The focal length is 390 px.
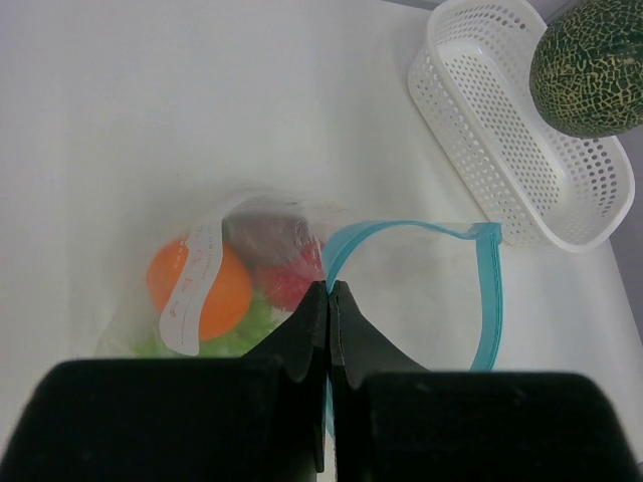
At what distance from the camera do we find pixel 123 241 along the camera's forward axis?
1.162ft

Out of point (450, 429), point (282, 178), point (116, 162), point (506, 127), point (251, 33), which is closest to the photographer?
point (450, 429)

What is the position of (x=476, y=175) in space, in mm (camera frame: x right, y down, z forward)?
(190, -84, 496)

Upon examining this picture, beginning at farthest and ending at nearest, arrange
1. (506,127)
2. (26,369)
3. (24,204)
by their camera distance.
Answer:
(506,127)
(24,204)
(26,369)

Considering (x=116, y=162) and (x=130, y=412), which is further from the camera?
(x=116, y=162)

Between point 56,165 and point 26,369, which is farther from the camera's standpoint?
point 56,165

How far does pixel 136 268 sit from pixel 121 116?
15.1 centimetres

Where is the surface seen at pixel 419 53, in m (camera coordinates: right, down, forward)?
(0.115, -0.234, 0.484)

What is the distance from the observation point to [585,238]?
491 millimetres

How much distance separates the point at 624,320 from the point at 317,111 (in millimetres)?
562

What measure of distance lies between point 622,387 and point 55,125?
0.775 meters

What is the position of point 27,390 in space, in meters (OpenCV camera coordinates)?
(-0.234, 0.116, 0.303)

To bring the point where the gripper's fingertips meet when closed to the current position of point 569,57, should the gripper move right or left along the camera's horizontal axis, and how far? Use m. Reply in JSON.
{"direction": "right", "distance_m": 0.222}

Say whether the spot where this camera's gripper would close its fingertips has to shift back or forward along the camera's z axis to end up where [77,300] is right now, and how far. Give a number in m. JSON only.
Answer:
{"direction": "forward", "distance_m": 0.181}

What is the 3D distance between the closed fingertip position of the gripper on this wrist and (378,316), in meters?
0.289

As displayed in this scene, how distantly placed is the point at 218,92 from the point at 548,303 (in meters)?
0.508

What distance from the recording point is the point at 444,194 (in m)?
0.516

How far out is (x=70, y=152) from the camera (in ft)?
1.163

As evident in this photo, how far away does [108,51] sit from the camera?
15.36 inches

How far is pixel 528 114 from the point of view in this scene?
612 millimetres

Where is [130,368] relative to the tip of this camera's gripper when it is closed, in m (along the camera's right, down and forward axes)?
(-0.018, -0.008, -0.115)

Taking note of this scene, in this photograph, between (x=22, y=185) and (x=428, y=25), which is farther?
(x=428, y=25)

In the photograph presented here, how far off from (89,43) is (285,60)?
20.5cm

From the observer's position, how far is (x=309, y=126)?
0.460 meters

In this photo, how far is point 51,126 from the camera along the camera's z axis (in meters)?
0.354

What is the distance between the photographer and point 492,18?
564 mm

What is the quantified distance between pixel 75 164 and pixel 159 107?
9.7 cm
